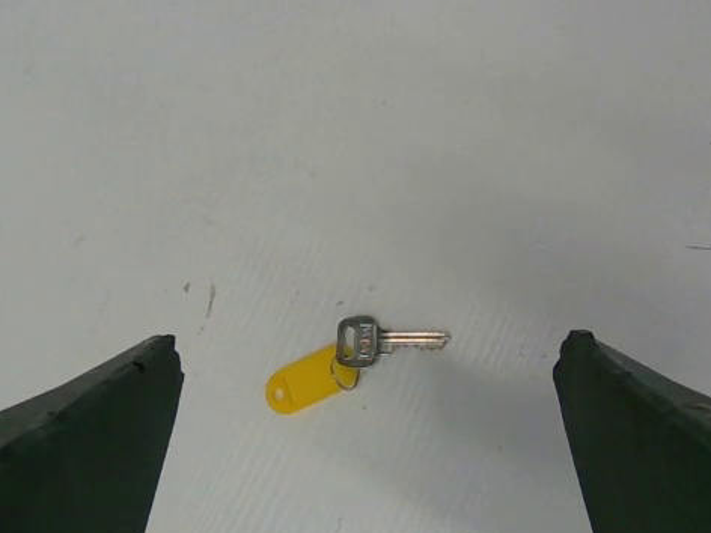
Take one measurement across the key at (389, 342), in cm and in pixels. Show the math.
Real size ≈ 5.1 cm
Endpoints: (337, 340), (445, 346)
Size in the image = √((445 − 337)² + (346 − 340)²) = 108 px
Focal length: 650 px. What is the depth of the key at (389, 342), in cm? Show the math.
Distance = focal length × real size / size in the image = 650 × 5.1 / 108 = 30.7 cm
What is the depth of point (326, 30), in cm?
34.2
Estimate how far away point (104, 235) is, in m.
0.364
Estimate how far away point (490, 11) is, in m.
0.317
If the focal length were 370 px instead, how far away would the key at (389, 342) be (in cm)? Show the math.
Distance = focal length × real size / size in the image = 370 × 5.1 / 108 = 17.5 cm
